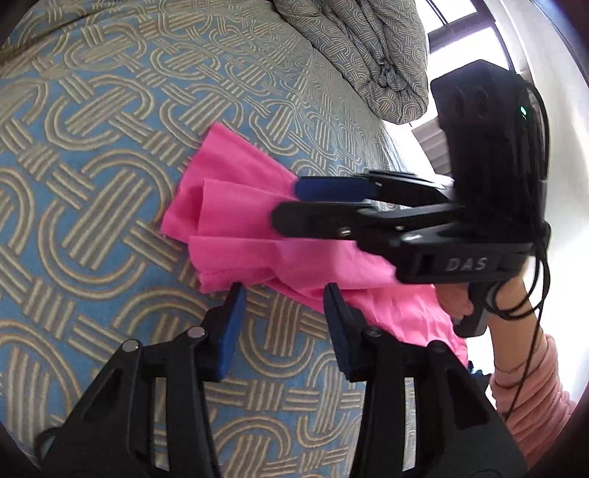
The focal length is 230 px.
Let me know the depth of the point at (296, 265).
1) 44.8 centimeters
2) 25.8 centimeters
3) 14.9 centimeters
3
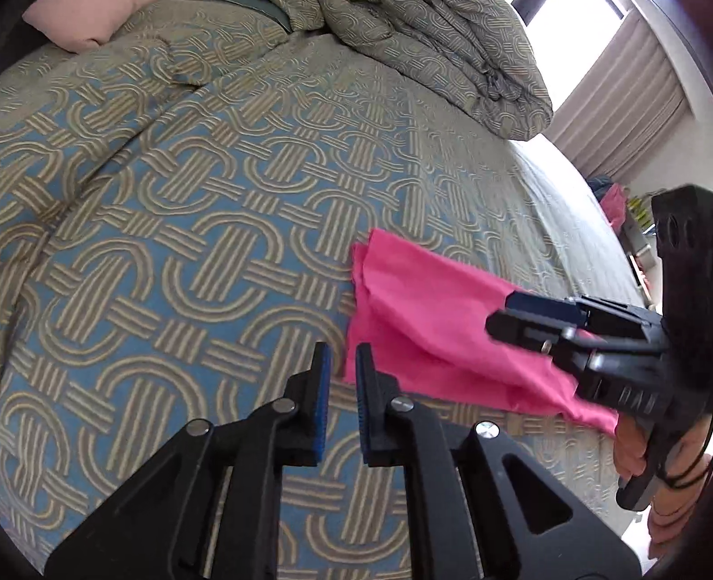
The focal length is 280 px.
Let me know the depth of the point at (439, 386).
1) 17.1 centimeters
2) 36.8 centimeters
1
